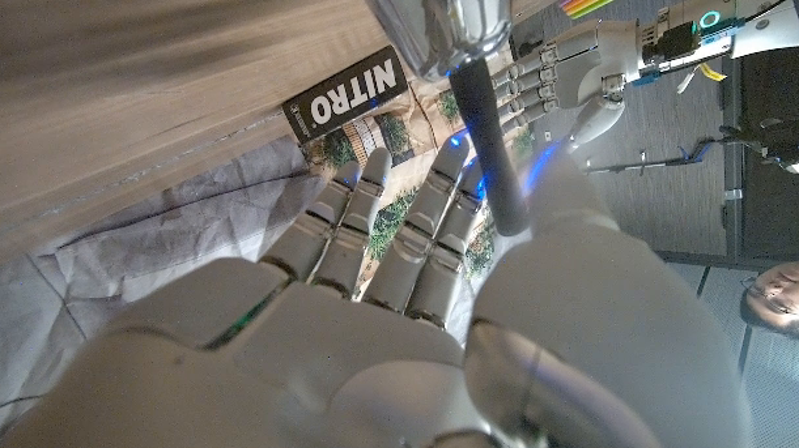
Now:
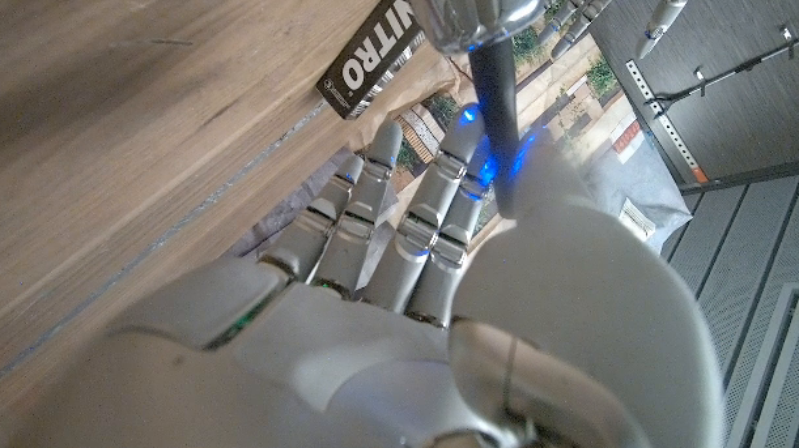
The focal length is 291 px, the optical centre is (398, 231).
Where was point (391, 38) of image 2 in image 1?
[364, 95]
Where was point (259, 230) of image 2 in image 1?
[170, 196]
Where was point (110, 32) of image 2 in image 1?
[111, 91]
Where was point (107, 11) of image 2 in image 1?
[118, 82]
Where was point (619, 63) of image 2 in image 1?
[540, 129]
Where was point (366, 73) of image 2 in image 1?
[334, 114]
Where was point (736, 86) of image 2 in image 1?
[607, 181]
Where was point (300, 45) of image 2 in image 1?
[279, 84]
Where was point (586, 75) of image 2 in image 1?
[512, 140]
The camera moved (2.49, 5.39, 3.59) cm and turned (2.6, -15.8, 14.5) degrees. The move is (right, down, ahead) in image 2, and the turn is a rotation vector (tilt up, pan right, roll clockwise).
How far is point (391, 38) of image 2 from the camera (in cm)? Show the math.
In image 1: (364, 95)
Lens distortion: small, but non-square pixels can throw off triangulation
Depth by eye ≈ 27.5 cm
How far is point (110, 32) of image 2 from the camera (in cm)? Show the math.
In image 1: (111, 91)
Lens distortion: small, but non-square pixels can throw off triangulation
Depth by eye ≈ 11.7 cm
